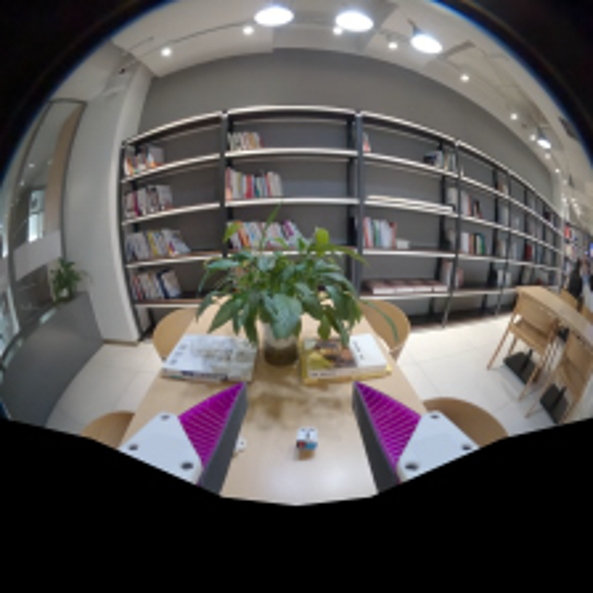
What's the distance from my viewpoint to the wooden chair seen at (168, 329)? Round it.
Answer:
around 88 centimeters
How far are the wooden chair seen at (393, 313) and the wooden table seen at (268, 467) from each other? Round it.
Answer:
around 82 centimeters
